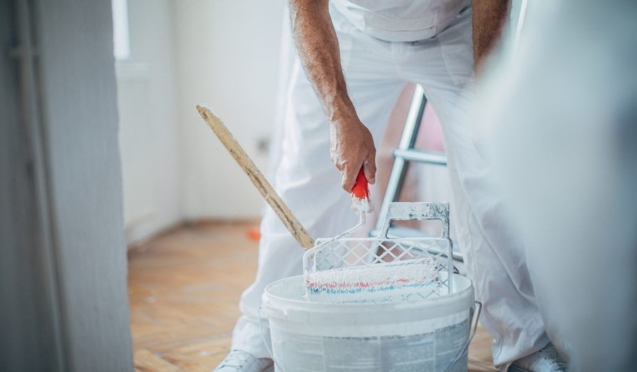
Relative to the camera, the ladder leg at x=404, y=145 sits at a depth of 280.0 centimeters.
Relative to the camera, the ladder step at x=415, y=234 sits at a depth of 272.5 centimeters.
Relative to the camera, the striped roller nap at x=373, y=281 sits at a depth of 192.2 centimeters.
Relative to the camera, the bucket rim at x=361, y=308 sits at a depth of 179.1 centimeters.
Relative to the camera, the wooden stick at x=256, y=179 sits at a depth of 200.4 centimeters.
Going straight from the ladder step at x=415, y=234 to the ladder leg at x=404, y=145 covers 23.9 centimeters.
